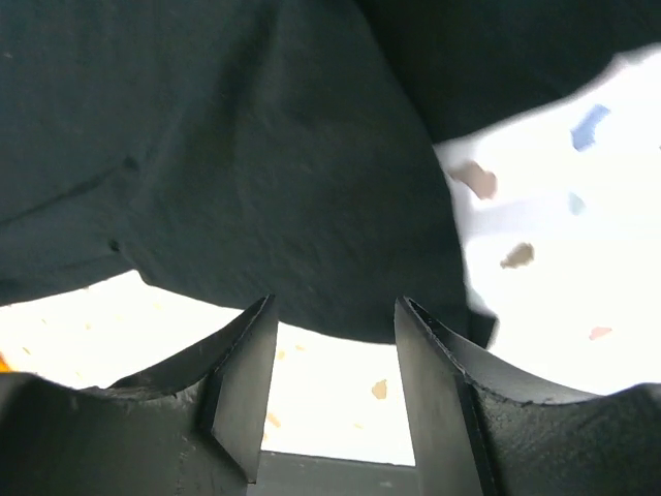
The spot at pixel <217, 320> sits 27.4 cm from the camera.
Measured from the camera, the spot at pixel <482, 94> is 13.7 cm away.
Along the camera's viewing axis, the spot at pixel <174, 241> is 23.6 cm out.
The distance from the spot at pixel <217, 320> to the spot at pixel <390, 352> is 12.4 cm.
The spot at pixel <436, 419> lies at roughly 8.5 cm from the camera.
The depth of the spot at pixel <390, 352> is 21.7 cm.
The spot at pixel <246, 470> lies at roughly 9.8 cm from the camera.
